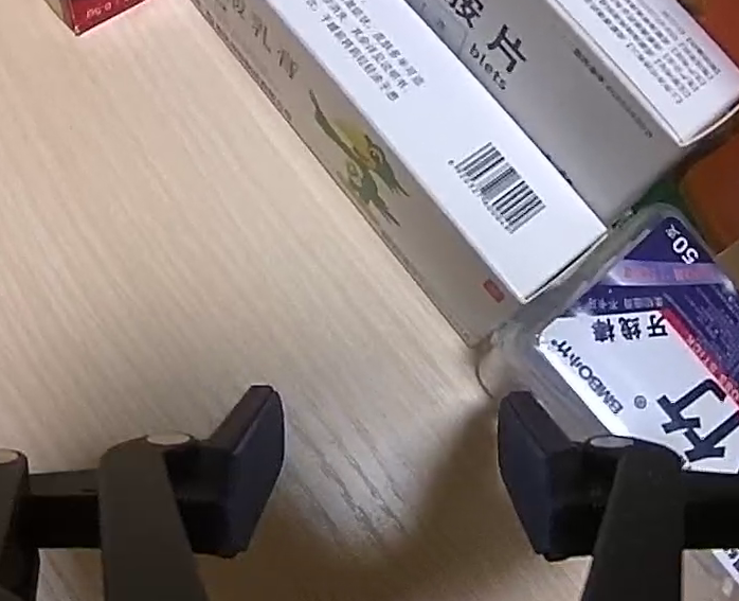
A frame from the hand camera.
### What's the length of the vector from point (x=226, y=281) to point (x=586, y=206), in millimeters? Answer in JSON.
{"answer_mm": 82}

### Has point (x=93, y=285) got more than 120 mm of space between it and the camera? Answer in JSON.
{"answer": true}

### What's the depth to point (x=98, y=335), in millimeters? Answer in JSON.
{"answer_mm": 173}

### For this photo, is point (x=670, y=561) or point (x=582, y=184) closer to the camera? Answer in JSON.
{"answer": "point (x=670, y=561)"}

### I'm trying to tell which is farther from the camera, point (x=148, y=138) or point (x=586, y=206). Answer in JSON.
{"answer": "point (x=148, y=138)"}

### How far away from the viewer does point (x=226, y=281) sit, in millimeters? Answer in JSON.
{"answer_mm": 180}

